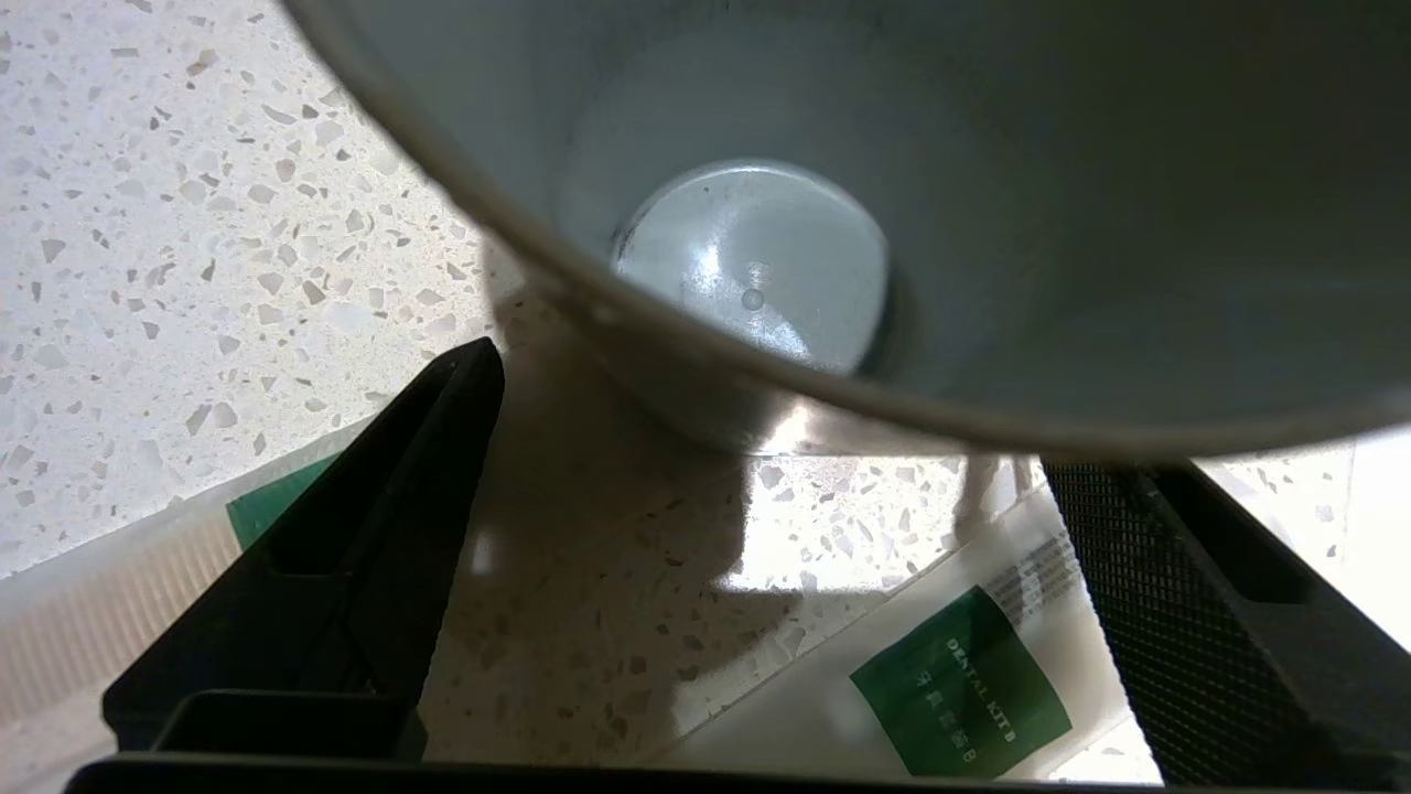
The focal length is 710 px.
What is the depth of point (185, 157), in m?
0.14
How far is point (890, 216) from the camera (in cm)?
13.4
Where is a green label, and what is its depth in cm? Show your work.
Position in the image: (959, 696)
Endpoints: (892, 744), (1029, 652)
Apparent size = √((1029 - 892)² + (744 - 652)²) = 165 px
Real size ≈ 2.8 cm
Distance = focal length · real size / apparent size = 710 · 2.8 / 165 = 12.0 cm
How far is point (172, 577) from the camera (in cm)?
12.5
